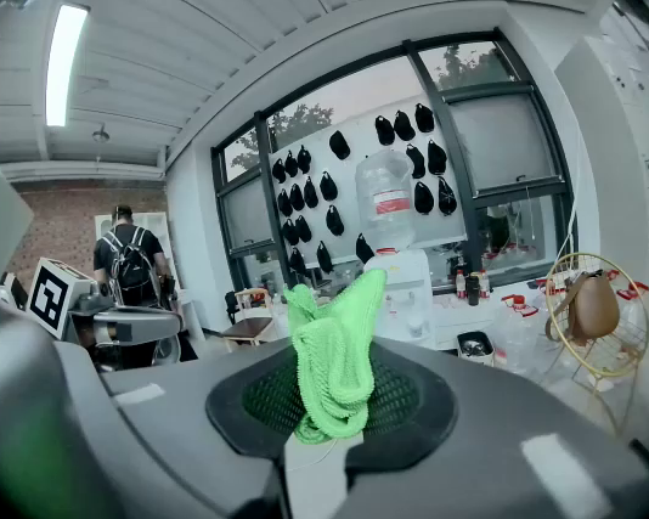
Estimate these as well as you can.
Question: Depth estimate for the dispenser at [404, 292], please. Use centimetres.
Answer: 82.1

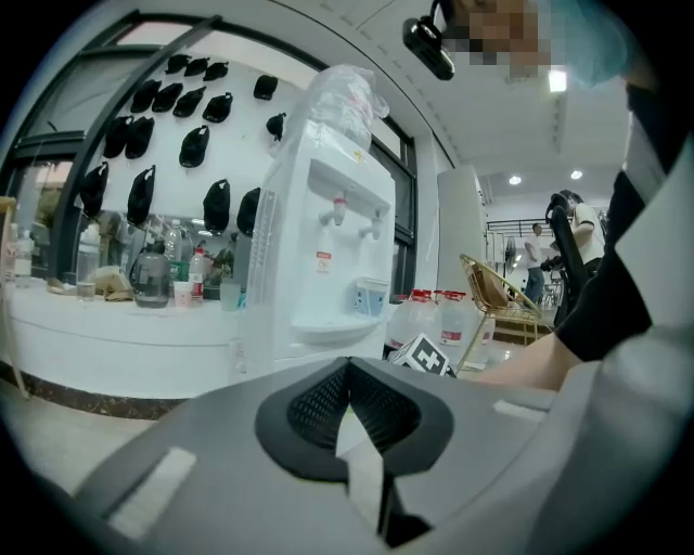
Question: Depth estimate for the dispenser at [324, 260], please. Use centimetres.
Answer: 31.3

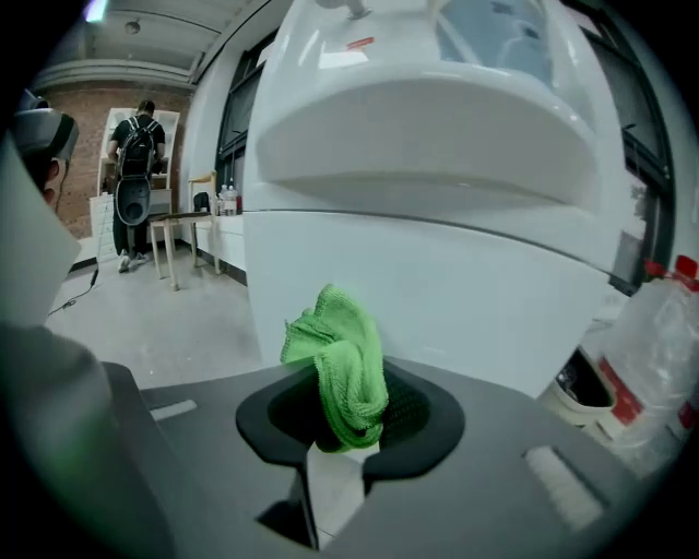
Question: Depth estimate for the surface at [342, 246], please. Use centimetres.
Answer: 9.6

